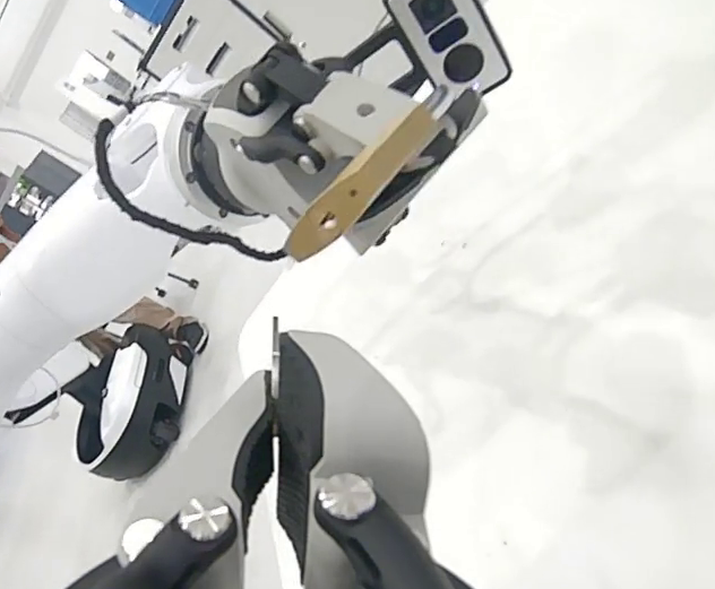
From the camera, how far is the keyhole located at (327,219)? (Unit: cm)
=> The keyhole located at (327,219) sits about 18cm away.
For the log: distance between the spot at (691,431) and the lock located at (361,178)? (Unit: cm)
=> They're about 17cm apart.
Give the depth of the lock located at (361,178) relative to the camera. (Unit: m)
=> About 0.17m from the camera.
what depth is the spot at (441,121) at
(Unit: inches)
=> Close to 7in.
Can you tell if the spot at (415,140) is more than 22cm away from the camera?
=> no
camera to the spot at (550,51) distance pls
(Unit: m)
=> Its depth is about 0.44m.
